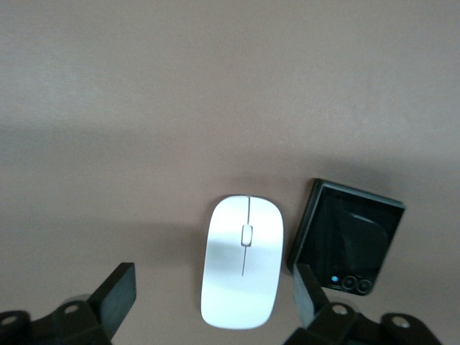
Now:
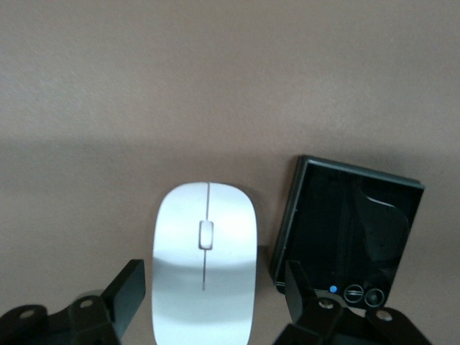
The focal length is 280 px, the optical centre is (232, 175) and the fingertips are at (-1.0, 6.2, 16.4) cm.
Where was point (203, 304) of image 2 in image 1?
[241, 286]
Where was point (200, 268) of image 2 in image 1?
[241, 259]
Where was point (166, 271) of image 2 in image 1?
[216, 259]
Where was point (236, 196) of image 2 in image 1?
[270, 208]
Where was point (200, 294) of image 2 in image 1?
[240, 278]
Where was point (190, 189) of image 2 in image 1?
[236, 200]
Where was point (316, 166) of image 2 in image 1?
[329, 189]
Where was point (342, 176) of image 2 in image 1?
[347, 197]
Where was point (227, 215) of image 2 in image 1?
[263, 222]
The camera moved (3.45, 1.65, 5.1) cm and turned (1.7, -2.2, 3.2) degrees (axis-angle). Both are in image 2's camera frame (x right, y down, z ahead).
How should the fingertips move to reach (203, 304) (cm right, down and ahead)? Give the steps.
In image 1: (241, 286)
Lens distortion: small
Without the rotation = (241, 286) rotated by (-1.7, 2.2, -3.2) degrees = (258, 295)
Shift in x = 258 − 203 = 55 px
Pixels from centre = 258 − 232 = 26 px
Depth = (focal length × move right − pixels from centre × move ahead) / shift = (280 × 3.45 − 26 × 5.1) / 55 = (966 − 132.6) / 55 = 833.4 / 55 = 15.2 cm
Right of the camera = (x − centre x) × depth / focal length = (203 − 232) × 15.2 / 280 = -1.6 cm
Down from the camera = (y − centre y) × depth / focal length = (304 − 175) × 15.2 / 280 = 7.0 cm
From the fingertips = (right, down, depth) − fingertips = (-1.6, 7.0, 15.2) − (-1.0, 6.2, 16.4) = (-0.6, 0.8, -1.2) cm
Between the fingers? yes
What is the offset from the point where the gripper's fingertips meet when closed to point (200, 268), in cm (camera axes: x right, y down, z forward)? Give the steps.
In image 1: (241, 259)
Lens distortion: small
Without the rotation = (241, 259) rotated by (-1.7, 2.2, -3.2) degrees = (257, 267)
Shift in x = 257 − 200 = 57 px
Pixels from centre = 257 − 232 = 25 px
Depth = (focal length × move right − pixels from centre × move ahead) / shift = (280 × 3.45 − 25 × 5.1) / 57 = (966 − 127.5) / 57 = 838.5 / 57 = 14.7 cm
Right of the camera = (x − centre x) × depth / focal length = (200 − 232) × 14.7 / 280 = -1.7 cm
Down from the camera = (y − centre y) × depth / focal length = (268 − 175) × 14.7 / 280 = 4.9 cm
From the fingertips = (right, down, depth) − fingertips = (-1.7, 4.9, 14.7) − (-1.0, 6.2, 16.4) = (-0.7, -1.3, -1.7) cm
Between the fingers? maybe
